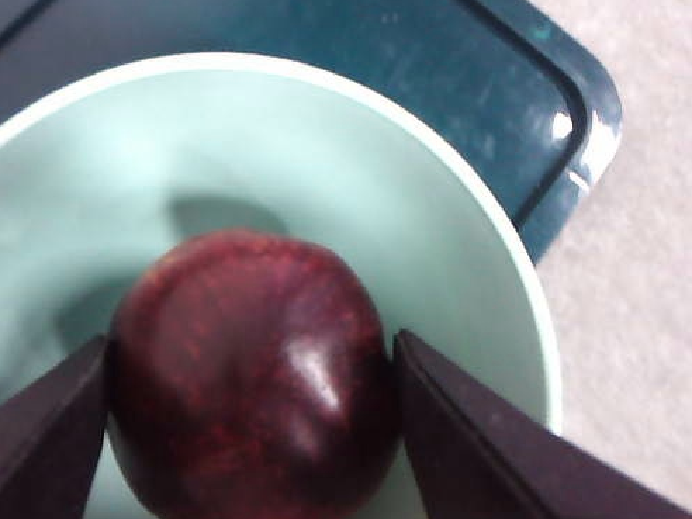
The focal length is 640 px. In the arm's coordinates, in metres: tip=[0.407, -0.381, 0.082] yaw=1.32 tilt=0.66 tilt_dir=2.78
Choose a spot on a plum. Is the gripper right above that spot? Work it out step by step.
Plum: pixel (252, 401)
Where the gripper would land: (260, 351)
Error right in the image ≈ -0.004 m
Error up in the image ≈ -0.009 m
Image right, in the arm's axes = (cos(yaw), sin(yaw)) = (cos(1.32), sin(1.32)) = (0.248, 0.969)
Image up, in the arm's axes = (-sin(yaw), cos(yaw)) = (-0.969, 0.248)
Move = error right · image right + error up · image up = -0.004 · (0.248, 0.969) + (-0.009) · (-0.969, 0.248) = (0.008, -0.006) m
Target = tip + move = (0.407, -0.381) + (0.008, -0.006) = (0.415, -0.387) m
Distance to move = √(0.008² + (-0.006)²) = 0.010 m
Lined up (within 0.02 m)? 0.010 < 0.02, so yes
